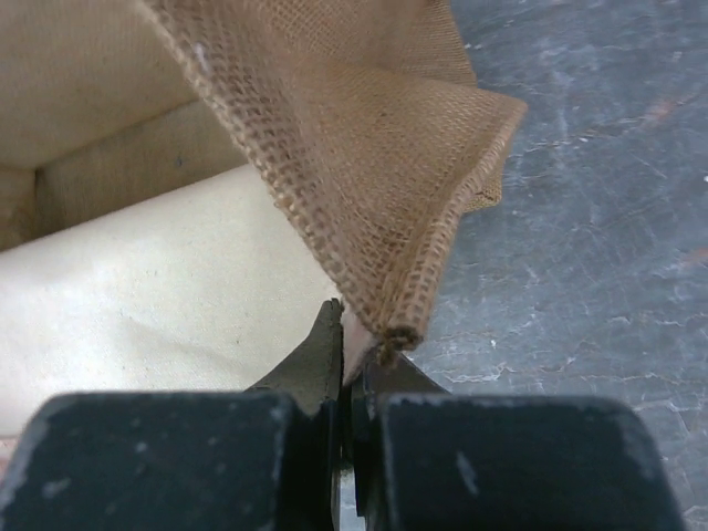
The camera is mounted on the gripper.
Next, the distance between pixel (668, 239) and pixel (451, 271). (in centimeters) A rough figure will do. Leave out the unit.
14
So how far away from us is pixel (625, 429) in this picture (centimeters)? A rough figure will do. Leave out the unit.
3
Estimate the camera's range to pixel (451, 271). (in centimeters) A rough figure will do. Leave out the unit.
30
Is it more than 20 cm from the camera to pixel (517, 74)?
yes
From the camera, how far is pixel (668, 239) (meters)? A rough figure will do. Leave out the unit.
0.29
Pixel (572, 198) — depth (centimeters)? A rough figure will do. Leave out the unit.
29
